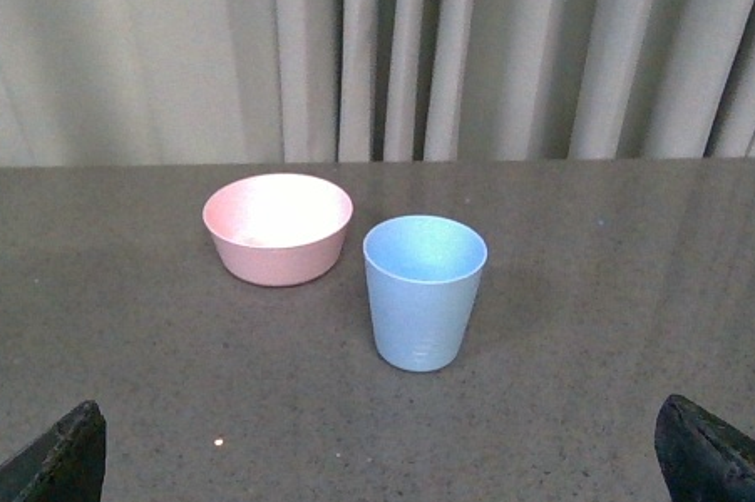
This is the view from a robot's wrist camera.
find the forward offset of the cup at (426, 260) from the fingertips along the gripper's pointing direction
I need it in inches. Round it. 13 inches
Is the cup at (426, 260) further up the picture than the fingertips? yes
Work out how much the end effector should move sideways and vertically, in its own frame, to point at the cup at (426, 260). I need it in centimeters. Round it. right: 6 centimeters, down: 15 centimeters
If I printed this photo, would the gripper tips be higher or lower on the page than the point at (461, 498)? higher
